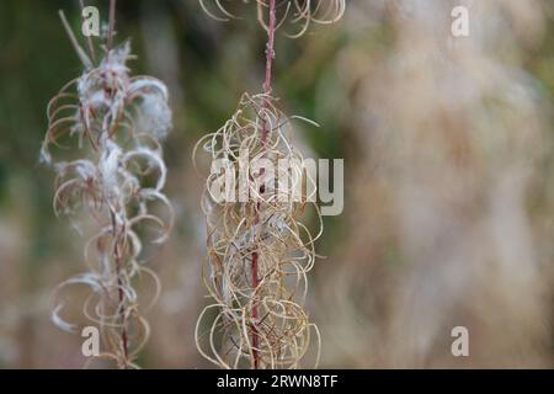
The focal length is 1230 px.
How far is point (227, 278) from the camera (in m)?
0.627
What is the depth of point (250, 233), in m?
0.626
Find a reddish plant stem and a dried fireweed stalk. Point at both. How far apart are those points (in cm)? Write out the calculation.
Reddish plant stem: at (120, 292), depth: about 68.9 cm
Dried fireweed stalk: at (264, 234), depth: about 62.8 cm
Difference across the image: about 8.8 cm
Depth difference = 68.9 - 62.8 = 6.1 cm
Distance = sqrt(difference across the image^2 + depth difference^2) = sqrt(8.8^2 + 6.1^2) = 10.7 cm
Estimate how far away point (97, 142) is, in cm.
67.1
